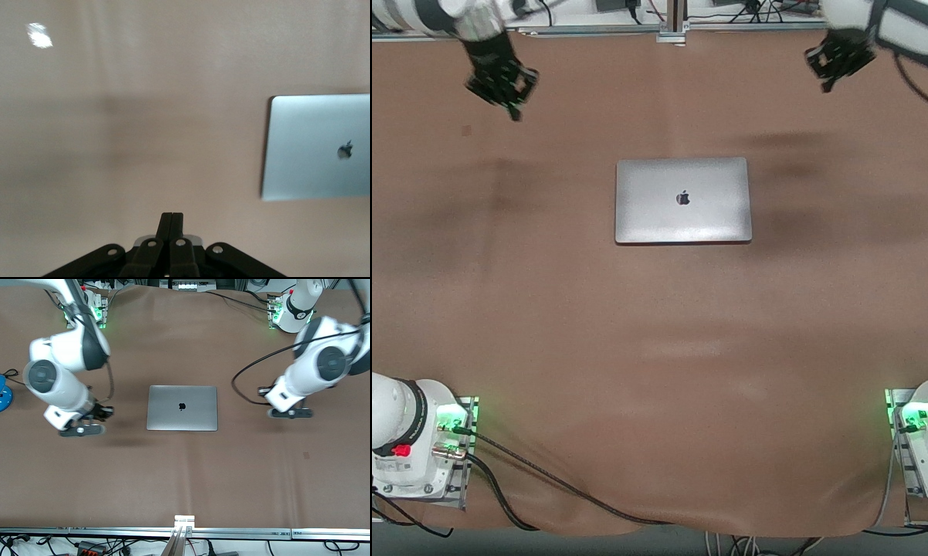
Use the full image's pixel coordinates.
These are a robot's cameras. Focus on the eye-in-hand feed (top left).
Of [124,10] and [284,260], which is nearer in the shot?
[124,10]

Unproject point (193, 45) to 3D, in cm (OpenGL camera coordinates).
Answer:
(1.1, 15.3, -35.6)

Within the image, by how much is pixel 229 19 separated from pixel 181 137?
8.13 inches

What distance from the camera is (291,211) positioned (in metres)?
0.47

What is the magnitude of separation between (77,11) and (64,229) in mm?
402

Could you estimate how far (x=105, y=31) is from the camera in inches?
13.46

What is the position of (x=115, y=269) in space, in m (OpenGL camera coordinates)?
(-0.034, -0.061, -0.105)

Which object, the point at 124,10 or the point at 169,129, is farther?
the point at 169,129

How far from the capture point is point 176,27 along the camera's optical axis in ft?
1.14

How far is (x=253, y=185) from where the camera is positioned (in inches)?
17.58

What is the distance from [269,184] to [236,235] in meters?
0.14

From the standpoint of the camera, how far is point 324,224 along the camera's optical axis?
489 mm

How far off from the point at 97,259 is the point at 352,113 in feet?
1.53

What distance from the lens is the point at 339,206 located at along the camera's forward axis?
47.4 cm

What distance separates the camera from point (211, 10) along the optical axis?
0.34 meters

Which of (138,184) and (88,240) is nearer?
(138,184)

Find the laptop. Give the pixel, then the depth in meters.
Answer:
(319, 147), 0.423 meters

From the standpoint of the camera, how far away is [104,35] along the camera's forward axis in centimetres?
34.3
